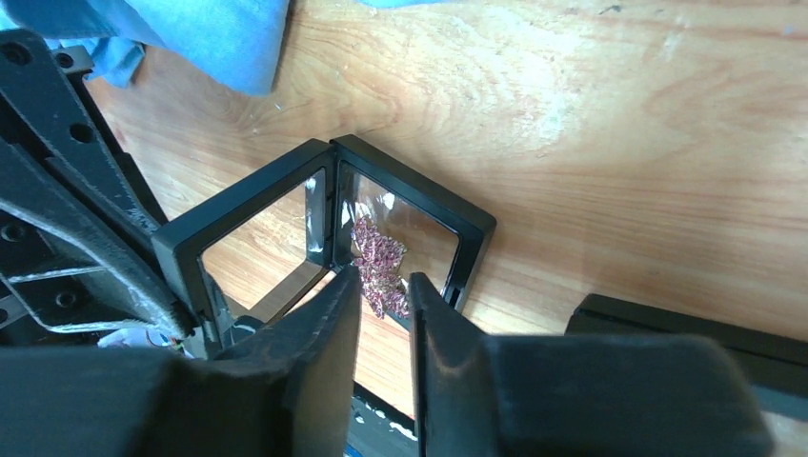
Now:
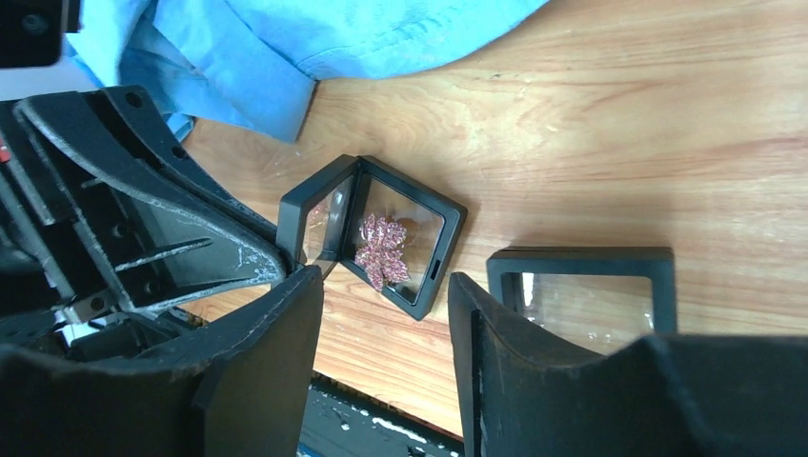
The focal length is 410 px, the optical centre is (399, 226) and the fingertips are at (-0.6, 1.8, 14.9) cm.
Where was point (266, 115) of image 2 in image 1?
[217, 58]
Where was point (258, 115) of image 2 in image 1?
[205, 59]
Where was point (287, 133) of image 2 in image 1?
[254, 83]
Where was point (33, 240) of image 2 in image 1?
out of view
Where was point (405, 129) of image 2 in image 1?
[434, 89]
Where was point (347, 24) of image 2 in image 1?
out of view
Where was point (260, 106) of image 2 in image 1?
[206, 44]
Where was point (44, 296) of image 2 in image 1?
out of view
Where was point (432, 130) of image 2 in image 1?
[478, 98]
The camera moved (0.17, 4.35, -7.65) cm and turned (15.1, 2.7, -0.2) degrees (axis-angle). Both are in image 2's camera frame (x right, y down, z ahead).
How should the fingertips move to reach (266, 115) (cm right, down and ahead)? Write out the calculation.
Match in image 1: (217, 58)
Lens distortion: small
With the camera's turn undone = (217, 58) rotated by (-15.1, -2.7, 0.2) degrees = (207, 172)
Parallax in x = 207 - 266 = -59 px
Pixels from centre = 207 - 399 = -192 px
Depth = (focal length * move right - pixels from centre * move ahead) / parallax = (410 * 0.17 - (-192) * (-7.65)) / (-59) = (69.7 - 1468.8) / (-59) = -1399.1 / (-59) = 23.7 cm
Right of the camera = (x - centre x) * depth / focal length = (266 - 399) * 23.7 / 410 = -7.7 cm
Down from the camera = (y - centre y) * depth / focal length = (115 - 226) * 23.7 / 410 = -6.4 cm
From the fingertips = (right, down, depth) - fingertips = (-7.7, -6.4, 23.7) - (-0.6, 1.8, 14.9) = (-7.1, -8.2, 8.8) cm
Is that point where the fingertips would close? no
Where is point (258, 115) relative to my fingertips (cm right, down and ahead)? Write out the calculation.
Match in image 1: (205, 59)
Lens distortion: small
With the camera's turn undone = (205, 59) rotated by (-15.1, -2.7, 0.2) degrees = (195, 172)
Parallax in x = 195 - 258 = -63 px
Pixels from centre = 195 - 399 = -204 px
Depth = (focal length * move right - pixels from centre * move ahead) / parallax = (410 * 0.17 - (-204) * (-7.65)) / (-63) = (69.7 - 1560.6) / (-63) = -1490.9 / (-63) = 23.7 cm
Right of the camera = (x - centre x) * depth / focal length = (258 - 399) * 23.7 / 410 = -8.2 cm
Down from the camera = (y - centre y) * depth / focal length = (115 - 226) * 23.7 / 410 = -6.4 cm
From the fingertips = (right, down, depth) - fingertips = (-8.2, -6.4, 23.7) - (-0.6, 1.8, 14.9) = (-7.6, -8.2, 8.8) cm
Is that point where the fingertips would close? no
